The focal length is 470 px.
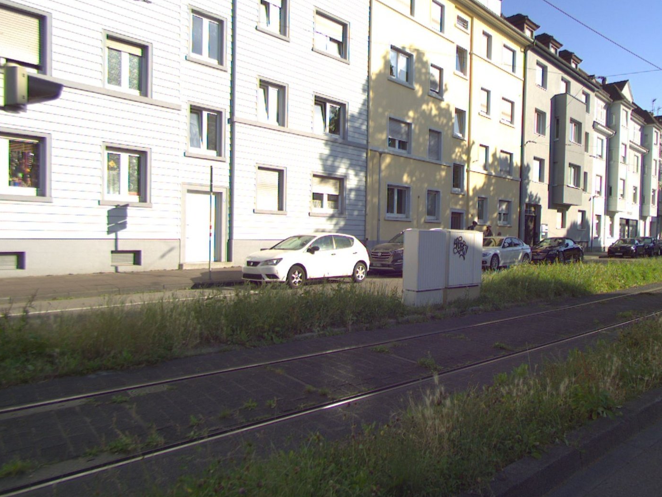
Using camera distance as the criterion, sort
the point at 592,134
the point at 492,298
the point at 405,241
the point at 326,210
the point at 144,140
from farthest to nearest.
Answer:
the point at 592,134, the point at 326,210, the point at 144,140, the point at 492,298, the point at 405,241

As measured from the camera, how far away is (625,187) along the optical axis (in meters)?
41.9

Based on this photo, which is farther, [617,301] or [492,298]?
[617,301]

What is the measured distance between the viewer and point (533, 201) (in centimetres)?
3050

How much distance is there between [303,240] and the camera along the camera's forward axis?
41.8 feet

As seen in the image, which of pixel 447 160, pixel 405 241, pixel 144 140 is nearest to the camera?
pixel 405 241

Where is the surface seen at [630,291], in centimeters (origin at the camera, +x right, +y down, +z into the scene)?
(852, 117, 1274)

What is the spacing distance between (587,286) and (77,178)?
13.8 m

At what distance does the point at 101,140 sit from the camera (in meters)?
13.3

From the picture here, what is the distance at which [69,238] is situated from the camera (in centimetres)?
1294

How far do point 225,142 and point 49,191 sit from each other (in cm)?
525

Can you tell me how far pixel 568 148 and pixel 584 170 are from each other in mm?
3583

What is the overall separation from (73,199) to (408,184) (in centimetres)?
1385

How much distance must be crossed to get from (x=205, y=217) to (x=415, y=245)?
9008mm

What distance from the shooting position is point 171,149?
14.6m

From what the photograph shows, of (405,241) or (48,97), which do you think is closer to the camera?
(48,97)

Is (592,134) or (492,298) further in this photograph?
(592,134)

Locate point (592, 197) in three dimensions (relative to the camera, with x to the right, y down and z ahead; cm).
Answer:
(2195, -410, 3780)

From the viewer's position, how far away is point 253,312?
268 inches

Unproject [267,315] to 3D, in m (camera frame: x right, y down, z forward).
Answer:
(-0.88, 0.91, 6.75)

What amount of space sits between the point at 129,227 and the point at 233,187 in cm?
351

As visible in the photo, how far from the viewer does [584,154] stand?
112 feet

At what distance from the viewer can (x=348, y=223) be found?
1951 cm
